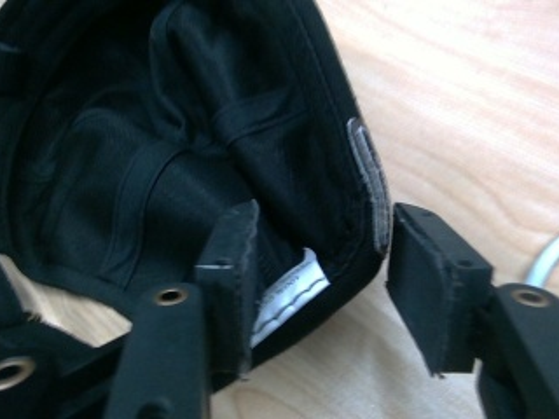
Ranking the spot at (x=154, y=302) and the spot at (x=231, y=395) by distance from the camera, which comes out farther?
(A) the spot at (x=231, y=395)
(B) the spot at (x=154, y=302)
A
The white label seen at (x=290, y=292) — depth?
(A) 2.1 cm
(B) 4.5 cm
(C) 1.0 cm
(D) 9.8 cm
D
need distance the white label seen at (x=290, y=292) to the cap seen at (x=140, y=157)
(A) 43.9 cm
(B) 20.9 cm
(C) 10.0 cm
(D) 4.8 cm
C
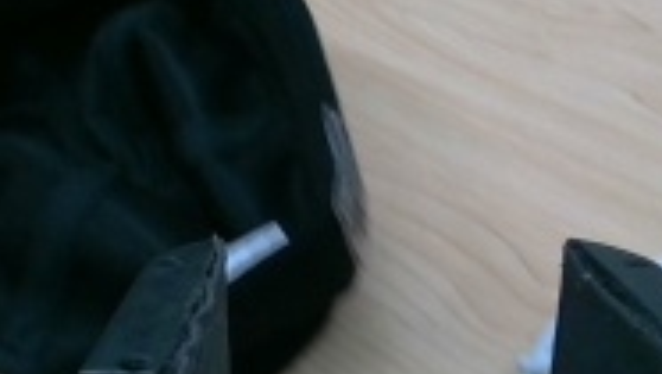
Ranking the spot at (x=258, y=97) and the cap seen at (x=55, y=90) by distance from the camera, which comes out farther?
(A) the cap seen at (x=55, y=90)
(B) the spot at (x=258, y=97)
A
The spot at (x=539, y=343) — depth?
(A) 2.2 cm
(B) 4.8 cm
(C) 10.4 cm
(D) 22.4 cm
D
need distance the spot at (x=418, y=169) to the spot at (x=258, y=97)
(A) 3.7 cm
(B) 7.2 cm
B
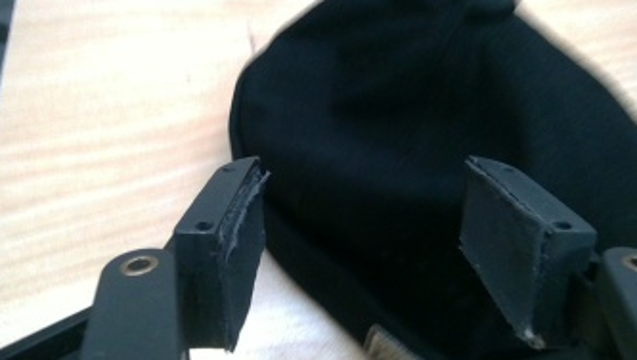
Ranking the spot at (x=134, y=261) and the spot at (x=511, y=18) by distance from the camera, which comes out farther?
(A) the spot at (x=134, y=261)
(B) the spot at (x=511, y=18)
B
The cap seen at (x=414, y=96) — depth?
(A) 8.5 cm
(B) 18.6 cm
B
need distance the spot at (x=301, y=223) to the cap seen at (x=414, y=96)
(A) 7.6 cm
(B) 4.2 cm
A
